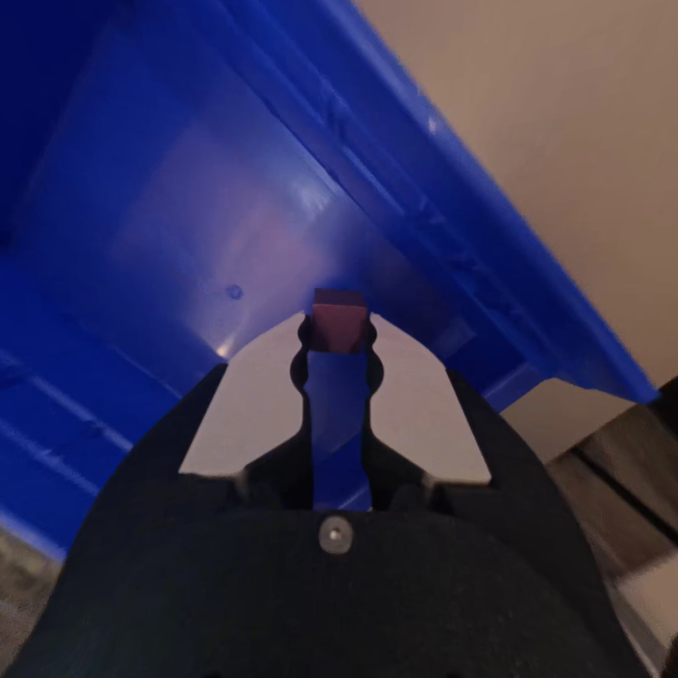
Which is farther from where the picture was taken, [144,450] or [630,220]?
[630,220]

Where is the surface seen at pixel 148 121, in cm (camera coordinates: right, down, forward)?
(-10.6, -12.2, 15.9)

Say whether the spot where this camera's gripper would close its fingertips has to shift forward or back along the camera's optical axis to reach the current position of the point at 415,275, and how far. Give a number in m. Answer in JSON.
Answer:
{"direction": "forward", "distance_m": 0.034}

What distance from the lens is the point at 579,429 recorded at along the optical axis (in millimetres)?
205

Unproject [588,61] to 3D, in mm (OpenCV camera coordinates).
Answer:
(126, -140, 144)

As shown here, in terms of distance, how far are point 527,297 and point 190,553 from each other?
0.369ft

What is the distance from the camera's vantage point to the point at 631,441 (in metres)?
1.062

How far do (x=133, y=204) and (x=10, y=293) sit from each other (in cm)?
9.3

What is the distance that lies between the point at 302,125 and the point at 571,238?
164 millimetres

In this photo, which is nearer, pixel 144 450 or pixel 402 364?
pixel 144 450

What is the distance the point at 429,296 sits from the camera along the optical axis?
7.11 inches

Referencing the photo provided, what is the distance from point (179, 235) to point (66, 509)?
0.153m

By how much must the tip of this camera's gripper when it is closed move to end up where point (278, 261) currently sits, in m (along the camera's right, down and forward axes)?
(-0.037, -0.039, 0.035)

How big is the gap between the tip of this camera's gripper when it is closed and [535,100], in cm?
15.6

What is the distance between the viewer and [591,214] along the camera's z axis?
0.164 metres

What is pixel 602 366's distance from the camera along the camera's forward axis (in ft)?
0.302

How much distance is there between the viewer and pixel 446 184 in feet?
0.267

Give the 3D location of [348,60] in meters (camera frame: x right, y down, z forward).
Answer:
(0.002, -0.070, 0.072)

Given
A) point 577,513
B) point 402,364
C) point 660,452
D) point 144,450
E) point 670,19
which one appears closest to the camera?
point 144,450

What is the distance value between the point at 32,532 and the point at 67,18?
23.3 cm

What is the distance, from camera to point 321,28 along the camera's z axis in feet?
0.228

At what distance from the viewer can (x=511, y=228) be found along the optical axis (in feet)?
0.249

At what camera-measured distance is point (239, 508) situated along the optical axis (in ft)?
0.216

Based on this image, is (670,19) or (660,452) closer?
(670,19)

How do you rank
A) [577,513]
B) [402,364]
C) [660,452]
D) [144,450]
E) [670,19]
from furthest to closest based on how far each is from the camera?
[577,513] → [660,452] → [670,19] → [402,364] → [144,450]

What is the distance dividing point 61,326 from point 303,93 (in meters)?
0.202

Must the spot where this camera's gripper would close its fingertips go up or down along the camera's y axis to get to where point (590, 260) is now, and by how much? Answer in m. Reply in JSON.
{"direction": "up", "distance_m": 0.038}
